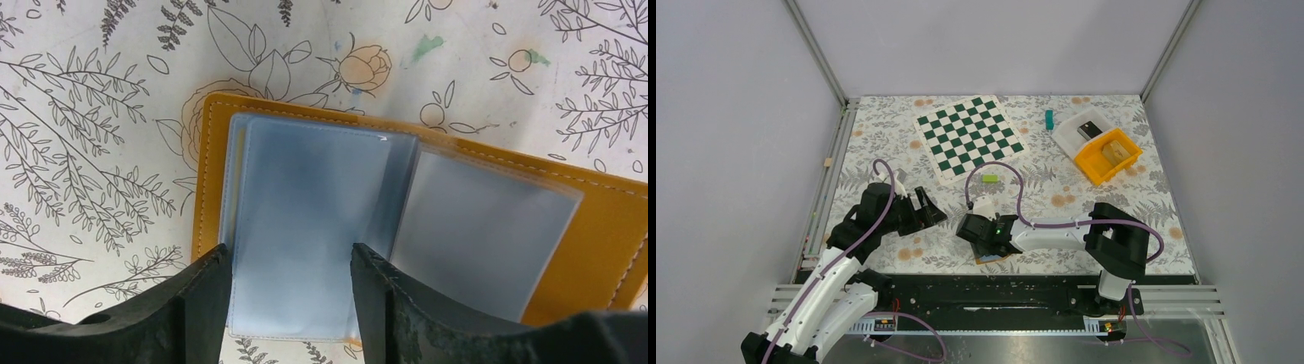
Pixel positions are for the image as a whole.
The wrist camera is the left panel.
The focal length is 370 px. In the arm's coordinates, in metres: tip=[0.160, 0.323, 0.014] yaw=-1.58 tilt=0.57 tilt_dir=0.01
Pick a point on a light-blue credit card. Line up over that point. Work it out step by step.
Light-blue credit card: at (304, 213)
Where the gripper would land: (290, 252)
Offset right in the image ≈ 0.006 m
Offset up in the image ≈ 0.018 m
Image right, in the arm's axes = (cos(yaw), sin(yaw)) = (cos(-1.58), sin(-1.58)) = (-0.009, -1.000)
Image up, in the arm's axes = (-sin(yaw), cos(yaw)) = (1.000, -0.009)
Move = offset right * image right + offset up * image up = 0.006 * (-0.009, -1.000) + 0.018 * (1.000, -0.009) = (0.018, -0.006) m
New position = tip + move = (0.160, 0.323) + (0.018, -0.006) = (0.178, 0.317) m
Distance to move = sqrt(0.018^2 + (-0.006)^2) = 0.019 m
Lined up to begin with (within 0.02 m)? 0.019 < 0.02, so yes
